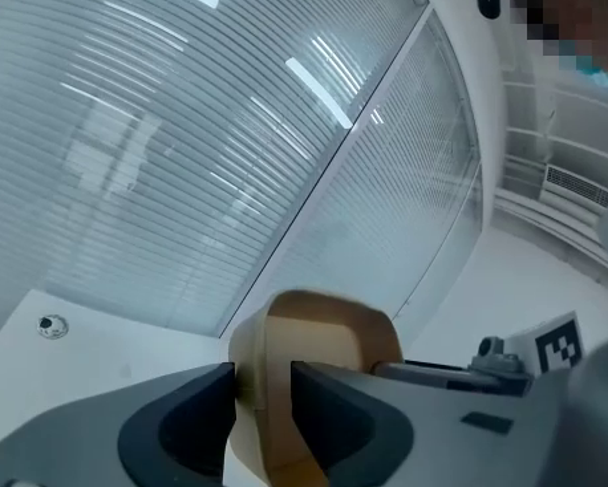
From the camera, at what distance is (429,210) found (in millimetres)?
988

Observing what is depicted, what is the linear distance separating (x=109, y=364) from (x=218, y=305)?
0.318 m

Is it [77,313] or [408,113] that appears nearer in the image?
[77,313]

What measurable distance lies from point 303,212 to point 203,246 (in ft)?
0.854

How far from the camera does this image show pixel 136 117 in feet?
0.863

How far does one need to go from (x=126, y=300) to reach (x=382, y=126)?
0.901 m

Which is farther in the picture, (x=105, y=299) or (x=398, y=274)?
(x=398, y=274)

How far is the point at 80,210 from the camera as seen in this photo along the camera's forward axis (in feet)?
0.801

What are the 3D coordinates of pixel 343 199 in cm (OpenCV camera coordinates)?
(12.2, -13.6, 63.0)

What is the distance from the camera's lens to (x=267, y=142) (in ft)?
1.433

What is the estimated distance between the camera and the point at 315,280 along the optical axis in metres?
0.693

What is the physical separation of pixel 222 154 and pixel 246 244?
8.88 inches

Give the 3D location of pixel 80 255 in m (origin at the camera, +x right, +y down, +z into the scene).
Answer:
(-0.461, 0.010, 0.260)

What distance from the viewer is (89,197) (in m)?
0.251

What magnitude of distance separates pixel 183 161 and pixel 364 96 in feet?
1.710

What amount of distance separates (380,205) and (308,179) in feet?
1.127

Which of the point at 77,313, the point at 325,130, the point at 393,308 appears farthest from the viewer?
the point at 393,308

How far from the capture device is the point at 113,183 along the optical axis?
0.903ft

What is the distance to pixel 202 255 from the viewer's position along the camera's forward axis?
43.7 centimetres

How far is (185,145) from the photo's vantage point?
33.8cm

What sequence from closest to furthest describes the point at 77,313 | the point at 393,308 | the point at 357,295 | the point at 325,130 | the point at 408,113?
1. the point at 77,313
2. the point at 325,130
3. the point at 408,113
4. the point at 357,295
5. the point at 393,308

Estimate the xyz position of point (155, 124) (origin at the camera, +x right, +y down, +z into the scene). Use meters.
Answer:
(-0.265, -0.239, 0.290)

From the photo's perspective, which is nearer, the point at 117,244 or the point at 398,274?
the point at 117,244
